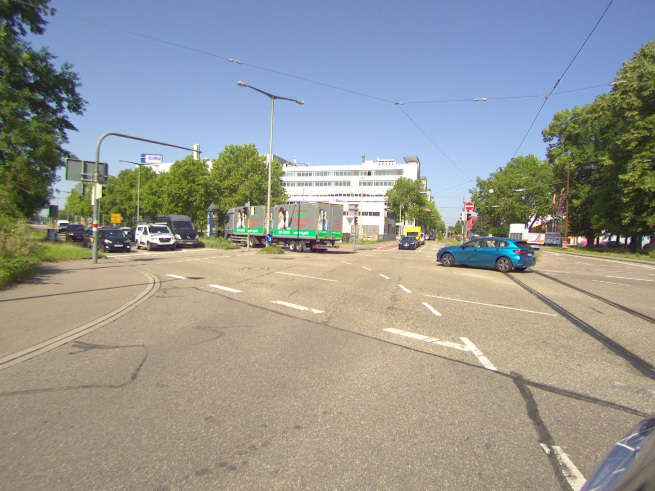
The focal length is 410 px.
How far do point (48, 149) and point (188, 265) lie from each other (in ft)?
53.7

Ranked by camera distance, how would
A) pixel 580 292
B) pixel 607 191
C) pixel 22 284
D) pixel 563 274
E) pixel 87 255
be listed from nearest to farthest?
pixel 22 284
pixel 580 292
pixel 563 274
pixel 87 255
pixel 607 191

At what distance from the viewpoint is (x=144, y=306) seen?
7705mm

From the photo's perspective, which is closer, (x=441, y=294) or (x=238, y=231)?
(x=441, y=294)

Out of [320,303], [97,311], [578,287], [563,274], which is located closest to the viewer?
[97,311]

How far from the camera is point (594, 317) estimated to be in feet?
26.1

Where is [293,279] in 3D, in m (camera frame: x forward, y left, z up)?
(12.44, 1.07, -0.99)

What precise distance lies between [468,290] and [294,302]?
16.7 ft

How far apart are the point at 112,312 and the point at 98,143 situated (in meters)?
11.8

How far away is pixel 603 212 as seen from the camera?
50508 mm

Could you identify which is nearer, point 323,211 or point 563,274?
point 563,274

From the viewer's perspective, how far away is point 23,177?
23862mm

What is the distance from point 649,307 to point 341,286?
6923 mm

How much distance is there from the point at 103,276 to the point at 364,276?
8.14m

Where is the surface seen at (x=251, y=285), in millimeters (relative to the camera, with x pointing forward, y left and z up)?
(10827, 2046, -1028)

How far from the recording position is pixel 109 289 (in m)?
9.34

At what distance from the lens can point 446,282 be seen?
12900mm

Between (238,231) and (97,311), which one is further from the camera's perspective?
(238,231)

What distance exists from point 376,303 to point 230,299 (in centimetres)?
310

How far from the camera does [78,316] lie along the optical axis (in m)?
6.52

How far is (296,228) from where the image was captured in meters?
31.8

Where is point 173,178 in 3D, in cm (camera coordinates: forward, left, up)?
(6115, 2375, 984)

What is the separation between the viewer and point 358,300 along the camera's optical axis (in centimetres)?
897
